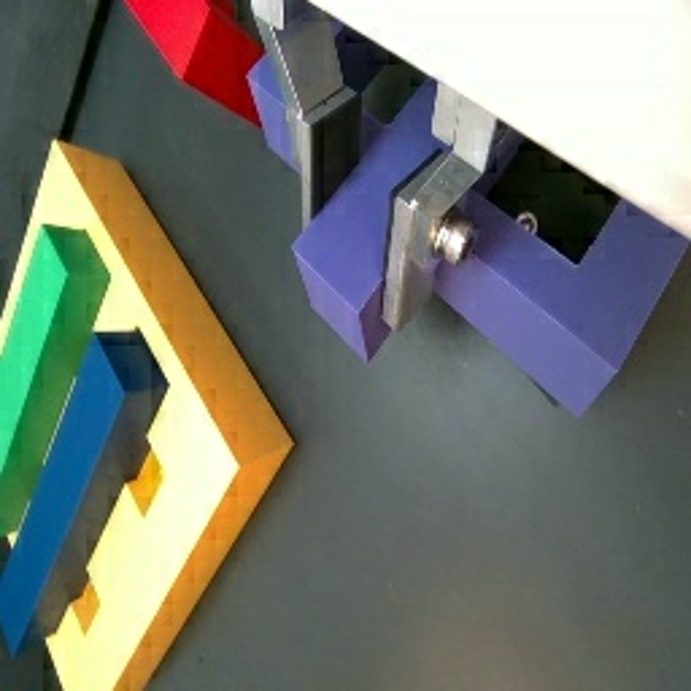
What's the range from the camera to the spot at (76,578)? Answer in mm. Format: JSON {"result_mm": 293}
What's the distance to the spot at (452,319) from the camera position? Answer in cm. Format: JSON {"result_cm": 21.8}
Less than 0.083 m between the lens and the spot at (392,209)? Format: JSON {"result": false}
